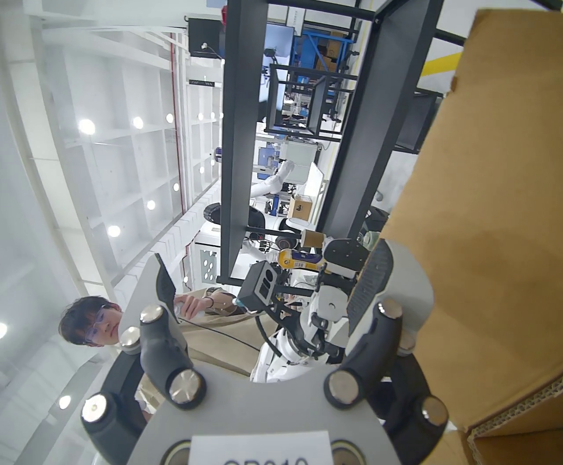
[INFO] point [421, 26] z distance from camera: 13 in
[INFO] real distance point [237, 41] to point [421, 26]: 13 in
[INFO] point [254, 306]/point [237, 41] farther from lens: Point [237, 41]
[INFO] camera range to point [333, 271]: 11 in
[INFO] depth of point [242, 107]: 18 in
